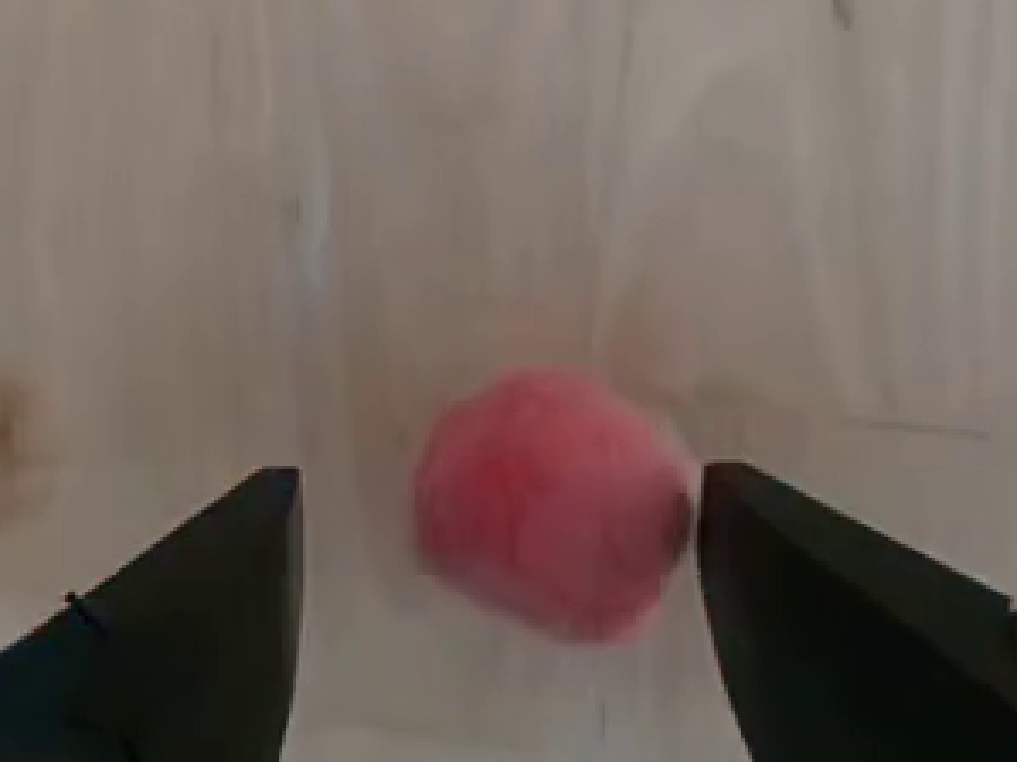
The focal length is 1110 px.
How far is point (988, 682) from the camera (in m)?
0.063
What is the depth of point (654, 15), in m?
0.124
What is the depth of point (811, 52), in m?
0.124
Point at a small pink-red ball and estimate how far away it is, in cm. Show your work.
Position in the image: (556, 505)
Edge pixels: (428, 436), (678, 561)
Apparent size = √((678 - 428)² + (561 - 436)²) = 280 px
Physical size ≈ 3.1 cm
Distance = focal length · physical size / apparent size = 1110 · 3.1 / 280 = 12.3 cm
